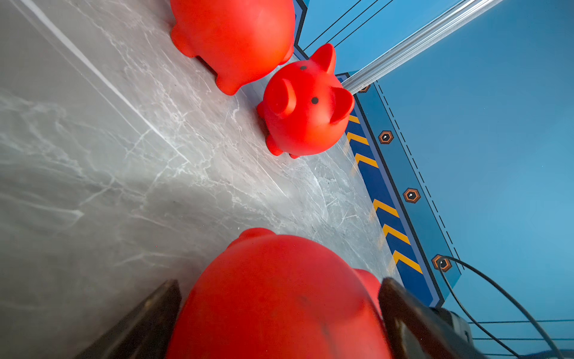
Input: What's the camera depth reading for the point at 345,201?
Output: 414 mm.
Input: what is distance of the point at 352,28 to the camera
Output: 546 mm.
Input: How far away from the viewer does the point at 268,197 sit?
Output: 211 mm.
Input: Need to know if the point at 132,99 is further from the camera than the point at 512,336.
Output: No.
